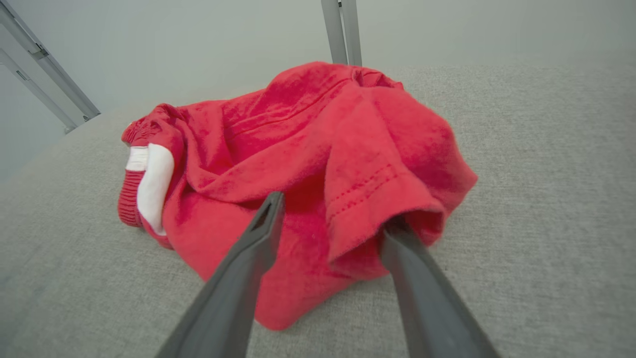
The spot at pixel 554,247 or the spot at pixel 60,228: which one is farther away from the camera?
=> The spot at pixel 60,228
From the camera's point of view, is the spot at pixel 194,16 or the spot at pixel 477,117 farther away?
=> The spot at pixel 194,16
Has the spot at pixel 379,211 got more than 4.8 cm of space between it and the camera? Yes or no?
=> Yes
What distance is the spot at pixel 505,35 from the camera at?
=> 49.8 cm
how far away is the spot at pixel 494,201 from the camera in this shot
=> 13.6 cm
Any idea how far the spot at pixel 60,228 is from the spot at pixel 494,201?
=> 34.9 cm
